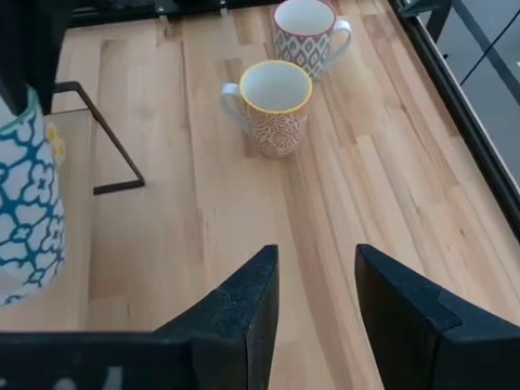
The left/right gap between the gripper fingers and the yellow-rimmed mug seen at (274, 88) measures 29 mm left.
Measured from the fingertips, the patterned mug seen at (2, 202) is 148 mm away.
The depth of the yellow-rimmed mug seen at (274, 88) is 440 mm.
